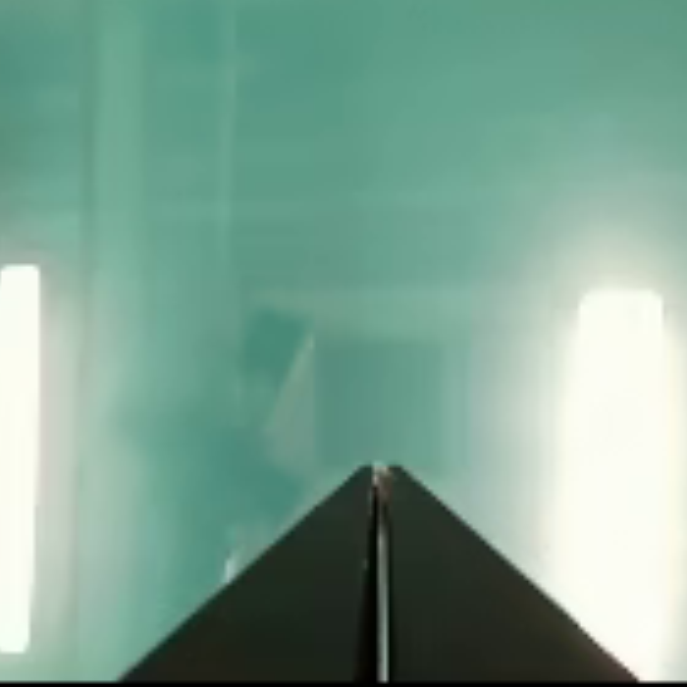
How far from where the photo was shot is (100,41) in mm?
509

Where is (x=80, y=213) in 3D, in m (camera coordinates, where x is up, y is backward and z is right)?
(0.059, -0.510, -0.120)

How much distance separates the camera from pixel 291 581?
0.125 meters

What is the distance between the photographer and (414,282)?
0.437 metres

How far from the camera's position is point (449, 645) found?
0.394 feet

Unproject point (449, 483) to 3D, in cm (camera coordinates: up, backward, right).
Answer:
(-5.3, -43.0, 4.0)

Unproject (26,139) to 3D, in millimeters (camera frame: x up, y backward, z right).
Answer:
(95, -518, -147)

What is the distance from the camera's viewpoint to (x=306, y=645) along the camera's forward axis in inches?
4.35

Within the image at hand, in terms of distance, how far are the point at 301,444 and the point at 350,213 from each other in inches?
3.81

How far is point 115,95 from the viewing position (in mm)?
510

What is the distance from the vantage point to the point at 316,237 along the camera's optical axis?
1.507 feet

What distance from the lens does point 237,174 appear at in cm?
48.0

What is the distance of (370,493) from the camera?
0.516ft
